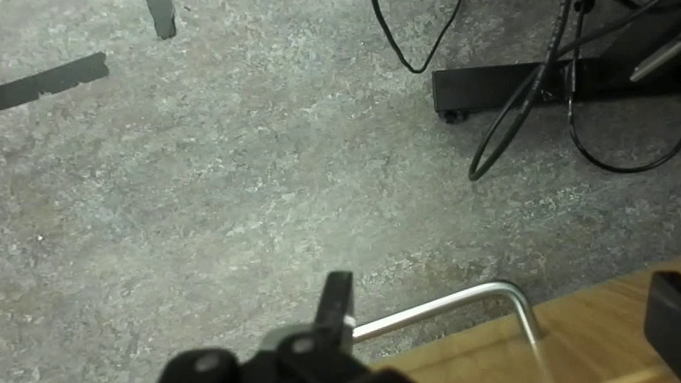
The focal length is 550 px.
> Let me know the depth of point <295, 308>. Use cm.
The camera is 101.0 cm from point <295, 308>.
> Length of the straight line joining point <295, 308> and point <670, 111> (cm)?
Roughly 75.1 cm.
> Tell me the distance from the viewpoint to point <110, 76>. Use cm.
I'd say 111.2 cm.
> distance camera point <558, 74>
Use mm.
Its depth is about 901 mm.
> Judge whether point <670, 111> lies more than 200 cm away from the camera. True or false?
False
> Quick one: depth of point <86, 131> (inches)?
It's 43.9 in away.
